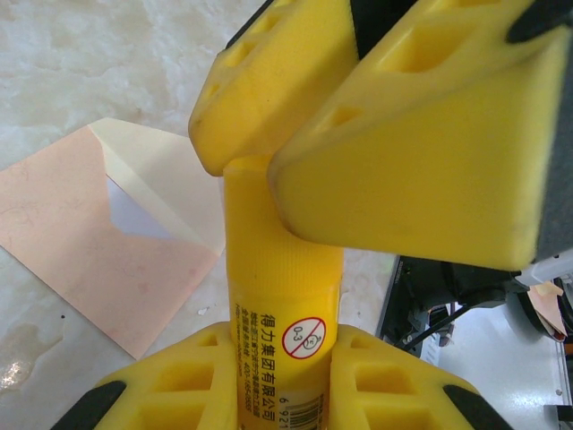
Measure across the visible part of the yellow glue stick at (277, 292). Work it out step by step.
Actual span ≈ 2.4 cm
Edge pixels: (229, 294), (339, 291)
Span in pixels = √((339 - 229)² + (294 - 291)²) = 110 px
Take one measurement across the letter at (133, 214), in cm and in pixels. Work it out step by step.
Actual span ≈ 2.6 cm
Edge pixels: (121, 229), (141, 207)
Span in pixels = √((141 - 121)² + (229 - 207)²) = 30 px
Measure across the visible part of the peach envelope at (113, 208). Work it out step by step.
Actual span ≈ 16.1 cm
Edge pixels: (43, 149), (200, 281)
Span in pixels = √((200 - 43)² + (281 - 149)²) = 205 px
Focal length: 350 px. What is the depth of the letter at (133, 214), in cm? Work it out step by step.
Depth = focal length × actual span / span in pixels = 350 × 2.6 / 30 = 30.3 cm
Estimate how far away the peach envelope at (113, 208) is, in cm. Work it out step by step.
Depth = focal length × actual span / span in pixels = 350 × 16.1 / 205 = 27.5 cm
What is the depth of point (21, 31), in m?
0.29
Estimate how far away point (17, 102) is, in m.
0.27
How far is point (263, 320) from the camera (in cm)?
7.1
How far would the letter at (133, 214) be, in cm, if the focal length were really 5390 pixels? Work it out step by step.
Depth = focal length × actual span / span in pixels = 5390 × 2.6 / 30 = 467.1 cm
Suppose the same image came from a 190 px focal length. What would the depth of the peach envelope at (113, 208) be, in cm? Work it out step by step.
Depth = focal length × actual span / span in pixels = 190 × 16.1 / 205 = 14.9 cm
